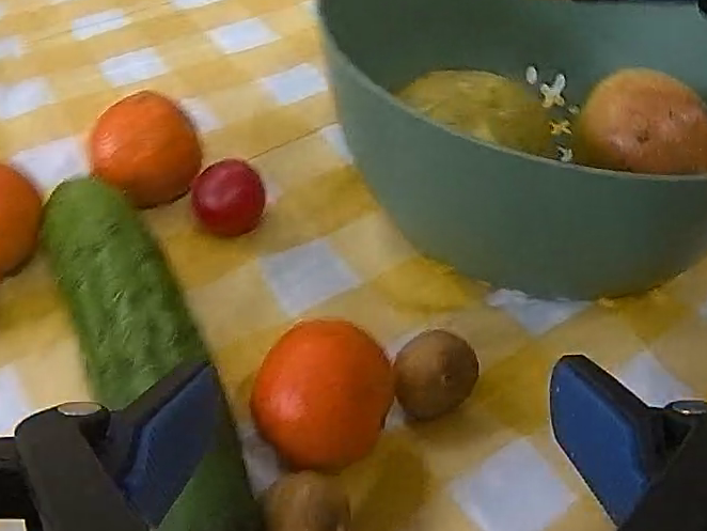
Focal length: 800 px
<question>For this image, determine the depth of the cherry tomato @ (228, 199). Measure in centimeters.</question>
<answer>28 centimeters</answer>
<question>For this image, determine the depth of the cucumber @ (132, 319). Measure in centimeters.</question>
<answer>21 centimeters</answer>
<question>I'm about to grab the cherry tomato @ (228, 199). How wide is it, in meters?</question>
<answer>0.03 meters</answer>
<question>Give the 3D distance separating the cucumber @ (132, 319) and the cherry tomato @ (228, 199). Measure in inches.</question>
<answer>3 inches</answer>
